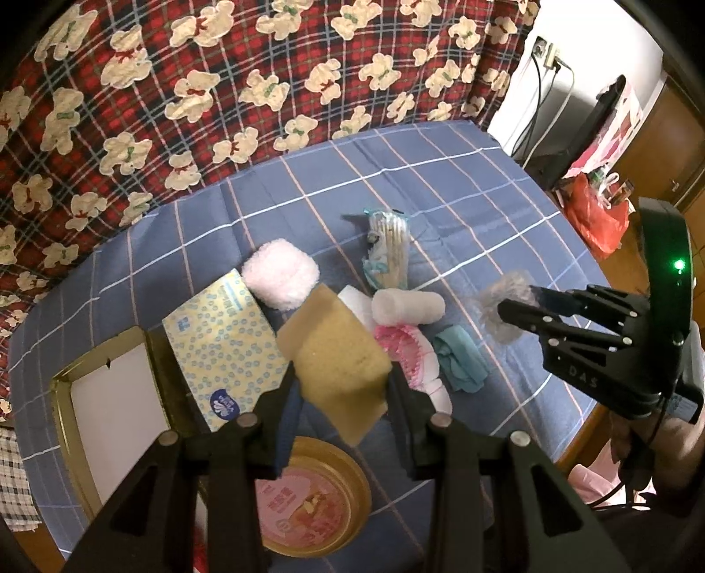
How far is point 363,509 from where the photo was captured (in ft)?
0.551

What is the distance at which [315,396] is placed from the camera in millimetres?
113

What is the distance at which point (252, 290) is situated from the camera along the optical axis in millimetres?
251

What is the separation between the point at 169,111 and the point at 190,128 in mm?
43

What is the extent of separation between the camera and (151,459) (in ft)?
0.173

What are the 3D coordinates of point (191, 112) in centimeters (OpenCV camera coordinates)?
(-18.9, -23.2, 22.9)

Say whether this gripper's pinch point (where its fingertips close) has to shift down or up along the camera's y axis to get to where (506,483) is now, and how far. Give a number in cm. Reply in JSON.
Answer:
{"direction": "down", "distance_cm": 1.6}

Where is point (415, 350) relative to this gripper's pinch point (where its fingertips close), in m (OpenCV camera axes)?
(0.060, 0.007, 0.089)

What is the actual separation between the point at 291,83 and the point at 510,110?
62.4 cm

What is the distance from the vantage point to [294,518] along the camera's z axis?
0.157m

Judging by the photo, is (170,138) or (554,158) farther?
(554,158)

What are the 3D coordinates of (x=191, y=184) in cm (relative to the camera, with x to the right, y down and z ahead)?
(-23.9, -18.0, 34.0)

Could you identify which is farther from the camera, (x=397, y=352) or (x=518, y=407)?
(x=518, y=407)

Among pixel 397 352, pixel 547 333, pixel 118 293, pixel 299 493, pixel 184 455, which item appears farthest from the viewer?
pixel 118 293

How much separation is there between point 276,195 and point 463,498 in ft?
1.232

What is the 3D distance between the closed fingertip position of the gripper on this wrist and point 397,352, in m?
0.098

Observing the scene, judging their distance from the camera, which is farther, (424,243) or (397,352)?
(424,243)

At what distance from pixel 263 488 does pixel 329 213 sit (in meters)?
0.313

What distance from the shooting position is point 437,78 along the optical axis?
1.137 ft

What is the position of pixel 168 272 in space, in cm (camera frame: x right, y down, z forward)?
(-22.6, -3.7, 29.0)

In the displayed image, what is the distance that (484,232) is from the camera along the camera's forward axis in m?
0.341

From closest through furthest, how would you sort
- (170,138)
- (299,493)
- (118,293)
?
(299,493) → (170,138) → (118,293)

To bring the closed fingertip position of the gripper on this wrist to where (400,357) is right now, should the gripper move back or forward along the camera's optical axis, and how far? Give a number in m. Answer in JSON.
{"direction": "forward", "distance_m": 0.085}

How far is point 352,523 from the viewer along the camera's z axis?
157 millimetres

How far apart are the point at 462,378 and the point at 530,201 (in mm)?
365

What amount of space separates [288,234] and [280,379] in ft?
0.616

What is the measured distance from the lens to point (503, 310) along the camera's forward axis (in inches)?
7.17
